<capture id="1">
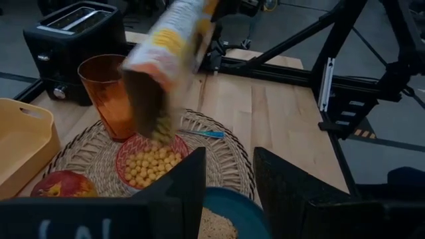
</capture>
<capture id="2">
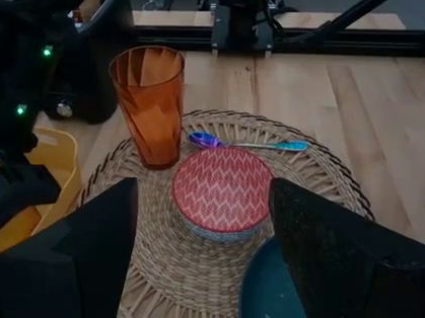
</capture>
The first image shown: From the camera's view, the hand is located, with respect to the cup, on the right.
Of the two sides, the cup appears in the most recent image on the left.
